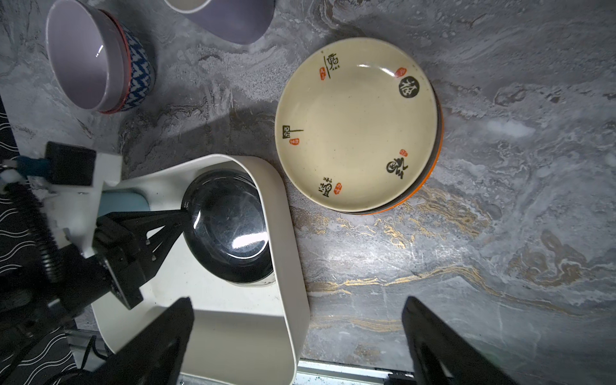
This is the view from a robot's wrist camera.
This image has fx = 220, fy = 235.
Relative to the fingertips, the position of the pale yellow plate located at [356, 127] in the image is higher.
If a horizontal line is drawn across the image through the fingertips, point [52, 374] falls below it.
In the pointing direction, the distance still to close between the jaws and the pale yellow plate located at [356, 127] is 16.5 centimeters.
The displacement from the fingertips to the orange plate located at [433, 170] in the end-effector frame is 14.0 centimeters right, 0.4 centimeters up and 13.7 centimeters forward.
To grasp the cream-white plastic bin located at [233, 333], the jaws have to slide left.
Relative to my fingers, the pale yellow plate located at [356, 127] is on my right.
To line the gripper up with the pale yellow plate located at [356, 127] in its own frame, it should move 6.4 centimeters right and 3.9 centimeters up.
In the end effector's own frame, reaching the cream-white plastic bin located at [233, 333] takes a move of 9.4 centimeters left, 24.4 centimeters down and 13.8 centimeters forward.
